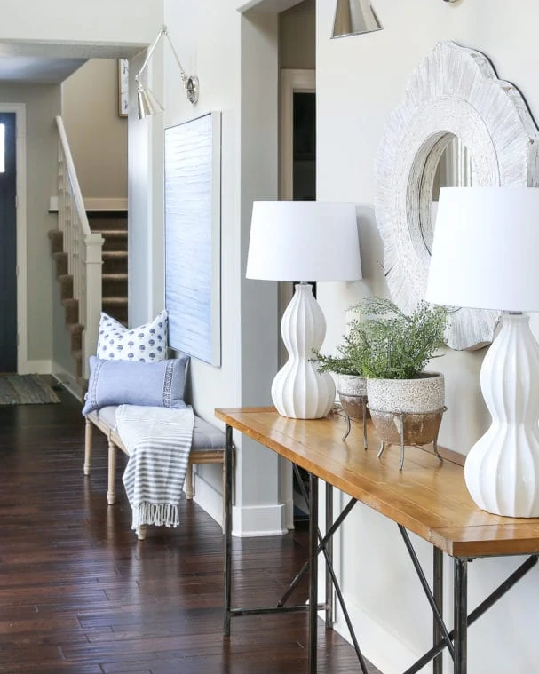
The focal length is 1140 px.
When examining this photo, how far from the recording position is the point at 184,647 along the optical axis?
379 centimetres

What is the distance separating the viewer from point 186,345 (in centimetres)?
598

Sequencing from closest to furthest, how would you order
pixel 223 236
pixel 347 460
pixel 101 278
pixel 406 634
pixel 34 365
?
pixel 347 460 → pixel 406 634 → pixel 223 236 → pixel 101 278 → pixel 34 365

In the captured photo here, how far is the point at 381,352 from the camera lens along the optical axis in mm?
2942

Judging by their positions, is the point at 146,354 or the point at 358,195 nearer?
the point at 358,195

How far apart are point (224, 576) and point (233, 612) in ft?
0.98

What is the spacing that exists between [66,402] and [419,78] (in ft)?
21.3

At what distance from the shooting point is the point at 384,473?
2.75m

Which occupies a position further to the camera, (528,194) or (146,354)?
(146,354)

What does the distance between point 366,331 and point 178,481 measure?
2175 mm

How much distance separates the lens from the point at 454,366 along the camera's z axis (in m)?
3.15

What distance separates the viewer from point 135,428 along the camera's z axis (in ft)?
17.8

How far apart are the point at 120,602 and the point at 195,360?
1.90m

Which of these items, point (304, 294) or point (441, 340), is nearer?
point (441, 340)

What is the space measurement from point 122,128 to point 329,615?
317 inches

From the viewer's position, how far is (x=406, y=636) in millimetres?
3457

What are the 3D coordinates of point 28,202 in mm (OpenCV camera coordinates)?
(-2223, -1240, 10541)

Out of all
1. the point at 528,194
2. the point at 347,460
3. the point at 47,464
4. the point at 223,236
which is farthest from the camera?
the point at 47,464

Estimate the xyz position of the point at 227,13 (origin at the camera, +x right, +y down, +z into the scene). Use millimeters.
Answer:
(-193, -1495, 5233)

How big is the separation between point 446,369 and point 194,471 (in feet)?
9.93

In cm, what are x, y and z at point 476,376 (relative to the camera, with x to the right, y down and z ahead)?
(55, 11, 301)

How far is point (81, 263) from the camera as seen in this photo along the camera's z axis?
9049 mm

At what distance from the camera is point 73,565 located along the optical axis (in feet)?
15.6
